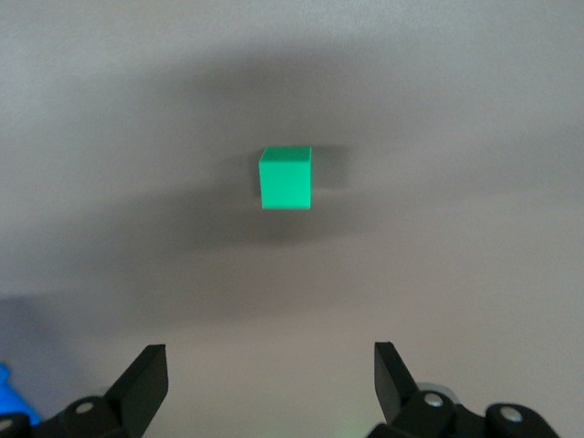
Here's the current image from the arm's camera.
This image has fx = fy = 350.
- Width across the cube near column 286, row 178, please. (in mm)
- I'd put it at 37 mm.
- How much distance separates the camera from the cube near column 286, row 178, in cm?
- It's about 25.1 cm away.
